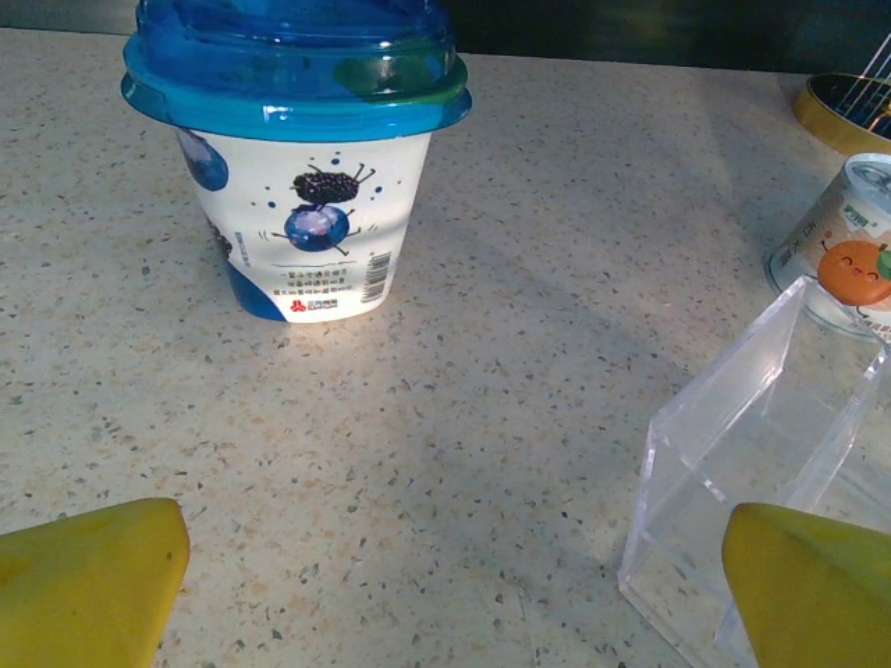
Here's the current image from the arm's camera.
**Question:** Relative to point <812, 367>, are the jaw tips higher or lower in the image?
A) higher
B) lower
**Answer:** B

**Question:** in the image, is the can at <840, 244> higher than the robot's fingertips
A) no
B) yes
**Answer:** B

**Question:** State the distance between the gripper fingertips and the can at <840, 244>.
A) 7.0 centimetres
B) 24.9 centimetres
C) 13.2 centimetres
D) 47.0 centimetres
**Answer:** B

